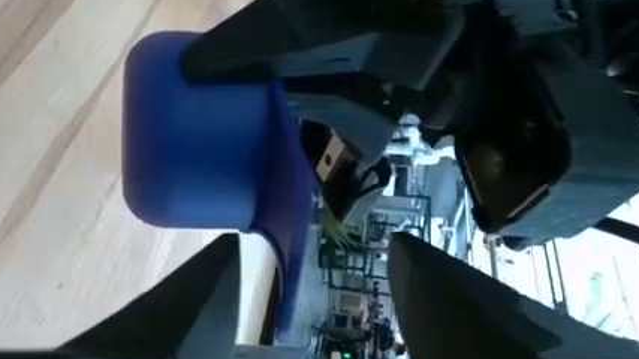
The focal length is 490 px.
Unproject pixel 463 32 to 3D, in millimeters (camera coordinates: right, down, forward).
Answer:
(47, -48, 163)

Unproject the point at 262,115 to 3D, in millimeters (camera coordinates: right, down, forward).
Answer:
(-17, -18, 139)

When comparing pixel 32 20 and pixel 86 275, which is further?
pixel 86 275

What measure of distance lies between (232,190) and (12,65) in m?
0.107

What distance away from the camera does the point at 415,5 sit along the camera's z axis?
5.97 inches

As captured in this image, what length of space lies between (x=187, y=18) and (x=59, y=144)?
0.157 m

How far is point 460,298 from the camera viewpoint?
77 mm

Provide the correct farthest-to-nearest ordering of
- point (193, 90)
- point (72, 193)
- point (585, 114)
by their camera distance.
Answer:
point (72, 193) > point (585, 114) > point (193, 90)

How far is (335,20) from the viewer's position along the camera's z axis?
0.150 metres

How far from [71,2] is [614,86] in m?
0.215

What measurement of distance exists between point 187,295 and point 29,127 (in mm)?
152

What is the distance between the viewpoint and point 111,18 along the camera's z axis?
0.235 m

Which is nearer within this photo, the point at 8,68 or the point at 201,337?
the point at 201,337

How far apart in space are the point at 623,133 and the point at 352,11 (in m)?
0.091

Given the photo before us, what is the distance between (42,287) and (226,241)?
150 mm

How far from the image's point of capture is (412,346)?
9.4 centimetres

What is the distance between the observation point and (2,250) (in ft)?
0.578

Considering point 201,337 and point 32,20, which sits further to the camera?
point 32,20

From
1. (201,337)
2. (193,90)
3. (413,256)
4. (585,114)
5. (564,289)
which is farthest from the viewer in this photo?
(564,289)

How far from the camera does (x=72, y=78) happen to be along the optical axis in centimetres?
20.8

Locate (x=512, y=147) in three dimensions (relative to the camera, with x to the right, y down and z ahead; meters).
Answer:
(0.065, -0.011, 0.172)

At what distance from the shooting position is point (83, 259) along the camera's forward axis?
9.07 inches

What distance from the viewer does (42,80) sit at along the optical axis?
0.619 feet
